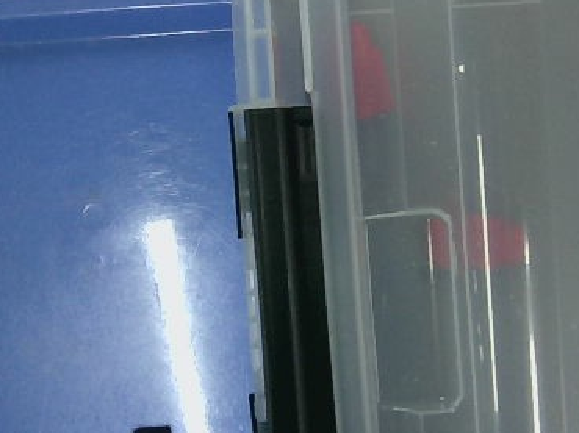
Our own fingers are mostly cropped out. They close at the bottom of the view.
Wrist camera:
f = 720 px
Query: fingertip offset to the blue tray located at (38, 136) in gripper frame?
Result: 206 millimetres left, 48 millimetres up, 306 millimetres forward
